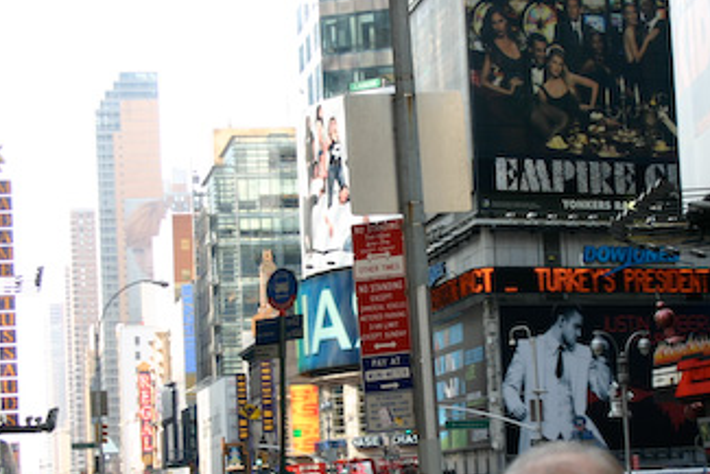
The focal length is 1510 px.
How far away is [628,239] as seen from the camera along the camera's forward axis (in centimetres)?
5802

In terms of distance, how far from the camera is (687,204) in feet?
182

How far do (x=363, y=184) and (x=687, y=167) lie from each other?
49.0 m

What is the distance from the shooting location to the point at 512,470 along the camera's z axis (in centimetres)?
310

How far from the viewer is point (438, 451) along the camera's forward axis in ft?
35.6

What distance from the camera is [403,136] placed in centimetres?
1122

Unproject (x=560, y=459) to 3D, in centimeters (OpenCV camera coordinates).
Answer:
(41, 44, 300)

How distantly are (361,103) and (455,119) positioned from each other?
2.37ft

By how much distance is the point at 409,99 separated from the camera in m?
11.2

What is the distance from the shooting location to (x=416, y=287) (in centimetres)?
1124

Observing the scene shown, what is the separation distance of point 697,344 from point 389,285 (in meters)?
50.3

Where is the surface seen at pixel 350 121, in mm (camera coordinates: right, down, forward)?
(-30, -843, 11087)

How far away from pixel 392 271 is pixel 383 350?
0.63 m

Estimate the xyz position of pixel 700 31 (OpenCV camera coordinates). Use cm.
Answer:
(1290, -767, 5657)

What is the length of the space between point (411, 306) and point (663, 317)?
5162 cm

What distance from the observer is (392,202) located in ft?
36.8

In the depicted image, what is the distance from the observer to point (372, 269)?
12.0m

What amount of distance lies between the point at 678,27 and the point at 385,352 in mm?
50246
